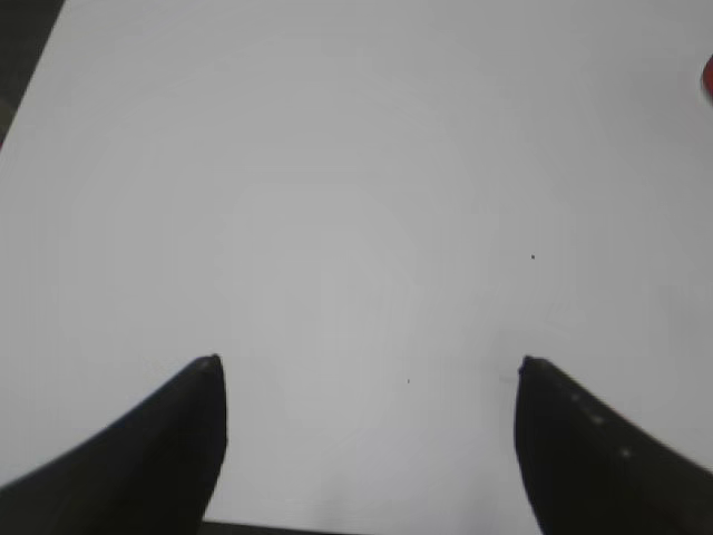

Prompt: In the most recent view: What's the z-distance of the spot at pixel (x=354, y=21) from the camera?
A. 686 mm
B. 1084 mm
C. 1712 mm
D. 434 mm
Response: D

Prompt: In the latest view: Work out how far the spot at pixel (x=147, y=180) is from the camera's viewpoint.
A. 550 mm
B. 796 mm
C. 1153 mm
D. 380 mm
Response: D

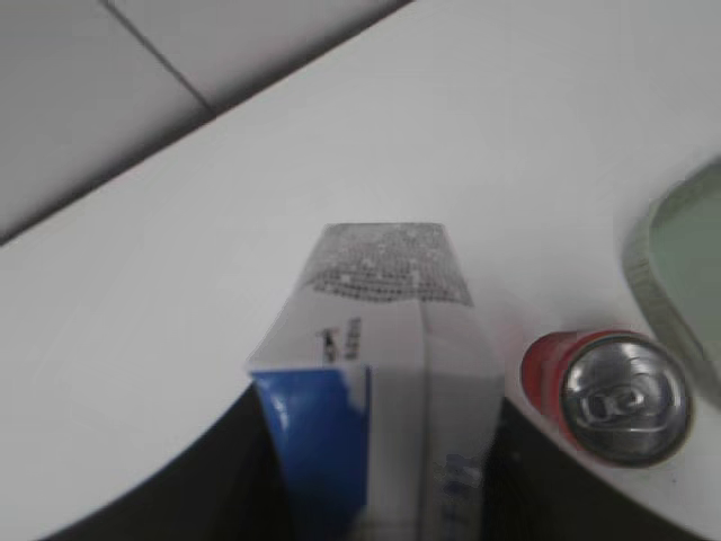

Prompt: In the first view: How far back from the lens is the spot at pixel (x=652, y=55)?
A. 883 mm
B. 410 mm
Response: B

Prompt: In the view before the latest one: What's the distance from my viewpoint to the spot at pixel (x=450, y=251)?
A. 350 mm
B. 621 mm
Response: A

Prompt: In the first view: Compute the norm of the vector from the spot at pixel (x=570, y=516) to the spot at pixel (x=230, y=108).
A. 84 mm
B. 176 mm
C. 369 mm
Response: C

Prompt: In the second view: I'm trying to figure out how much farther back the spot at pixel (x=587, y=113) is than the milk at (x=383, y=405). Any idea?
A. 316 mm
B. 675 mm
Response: A

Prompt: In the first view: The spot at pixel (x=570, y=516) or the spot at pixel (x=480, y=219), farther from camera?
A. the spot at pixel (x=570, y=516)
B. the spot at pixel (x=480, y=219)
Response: B

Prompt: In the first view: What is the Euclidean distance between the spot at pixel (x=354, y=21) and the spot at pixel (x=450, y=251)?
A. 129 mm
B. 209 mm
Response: B

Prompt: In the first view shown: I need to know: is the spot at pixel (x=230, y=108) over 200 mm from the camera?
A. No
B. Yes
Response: B

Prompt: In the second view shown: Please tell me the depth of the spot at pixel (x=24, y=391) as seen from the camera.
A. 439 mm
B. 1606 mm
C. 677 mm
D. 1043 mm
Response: A

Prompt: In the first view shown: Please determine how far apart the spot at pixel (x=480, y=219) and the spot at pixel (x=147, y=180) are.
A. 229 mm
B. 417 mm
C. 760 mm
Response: A

